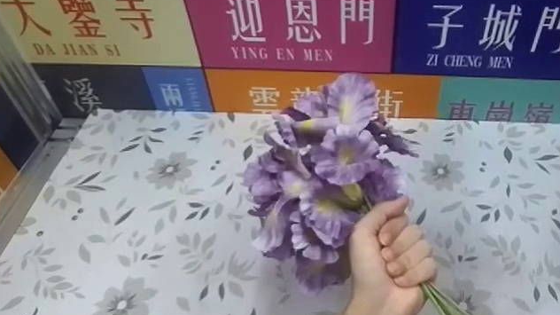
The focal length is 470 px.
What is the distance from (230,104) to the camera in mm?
840

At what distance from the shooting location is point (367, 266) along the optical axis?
1.342 ft

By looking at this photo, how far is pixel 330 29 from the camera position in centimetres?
70.6

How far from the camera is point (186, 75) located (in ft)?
2.688

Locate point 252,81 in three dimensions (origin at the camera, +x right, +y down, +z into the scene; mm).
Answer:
(-44, -126, 803)

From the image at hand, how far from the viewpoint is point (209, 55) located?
0.778 m

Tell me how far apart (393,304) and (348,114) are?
7.32 inches

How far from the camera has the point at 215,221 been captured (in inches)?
27.12

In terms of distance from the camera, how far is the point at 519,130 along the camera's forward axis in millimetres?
744

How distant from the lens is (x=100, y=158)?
0.805 m

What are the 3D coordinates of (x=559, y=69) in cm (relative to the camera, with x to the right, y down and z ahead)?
(43.9, -14.1, 67.9)

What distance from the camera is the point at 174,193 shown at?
736mm

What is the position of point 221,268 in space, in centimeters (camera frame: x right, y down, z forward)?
(-7.5, 14.6, 63.3)
